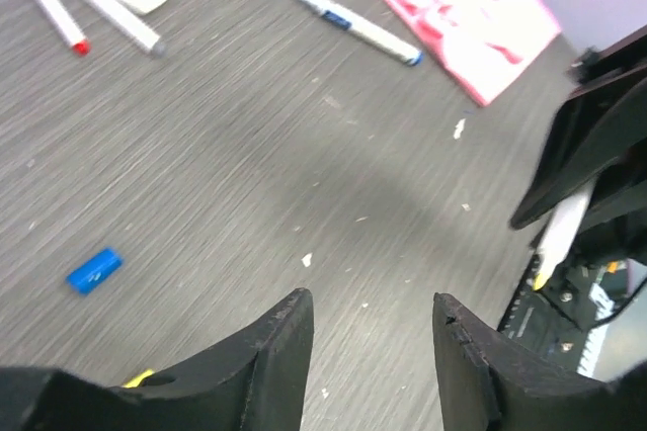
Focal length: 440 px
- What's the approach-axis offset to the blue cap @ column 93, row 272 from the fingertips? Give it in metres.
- About 0.081 metres
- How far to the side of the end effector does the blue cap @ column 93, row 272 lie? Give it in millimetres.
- Left by 177 millimetres
